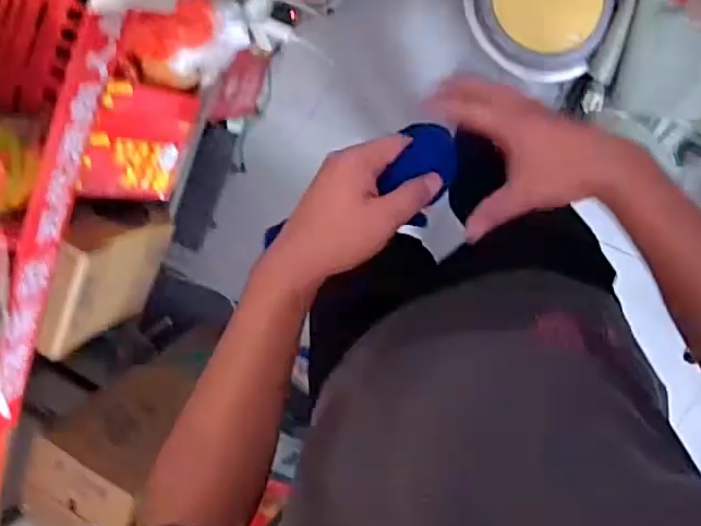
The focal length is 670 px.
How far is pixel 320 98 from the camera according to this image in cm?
142.2

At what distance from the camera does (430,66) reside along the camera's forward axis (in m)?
1.42

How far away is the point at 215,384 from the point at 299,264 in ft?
0.34

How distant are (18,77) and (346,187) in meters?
0.47

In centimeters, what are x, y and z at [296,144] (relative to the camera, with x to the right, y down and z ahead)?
(-12.0, -26.4, 147.4)

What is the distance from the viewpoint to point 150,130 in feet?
3.42

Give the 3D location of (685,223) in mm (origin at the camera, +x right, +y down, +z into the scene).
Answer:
(252, -19, 458)

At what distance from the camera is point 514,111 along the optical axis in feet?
1.73

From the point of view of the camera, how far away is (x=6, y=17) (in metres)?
0.62

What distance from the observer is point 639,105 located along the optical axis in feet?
3.39

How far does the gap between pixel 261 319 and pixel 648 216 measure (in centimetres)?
29.3

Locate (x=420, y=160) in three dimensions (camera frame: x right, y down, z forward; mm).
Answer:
(53, -75, 494)

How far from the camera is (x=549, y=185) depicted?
49.3cm

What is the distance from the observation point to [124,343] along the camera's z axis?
136.0cm

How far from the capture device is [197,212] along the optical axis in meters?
1.52
